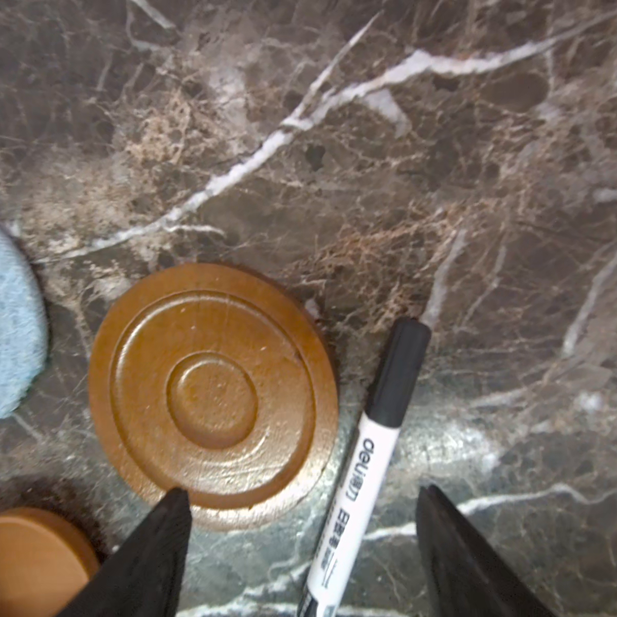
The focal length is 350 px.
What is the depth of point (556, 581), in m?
0.146
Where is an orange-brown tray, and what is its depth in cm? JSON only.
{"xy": [24, 556], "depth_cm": 18.1}
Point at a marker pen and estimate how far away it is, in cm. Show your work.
Location: (360, 483)
Opposite edges: (347, 465), (383, 477)
Size in the image = sqrt((383 - 347)**2 + (477 - 465)**2) = 38 px
True size ~ 1.4 cm
Distance = focal length * true size / size in the image = 350 * 1.4 / 38 = 12.9 cm
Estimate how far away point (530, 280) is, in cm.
13.0
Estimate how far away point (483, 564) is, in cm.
6.6
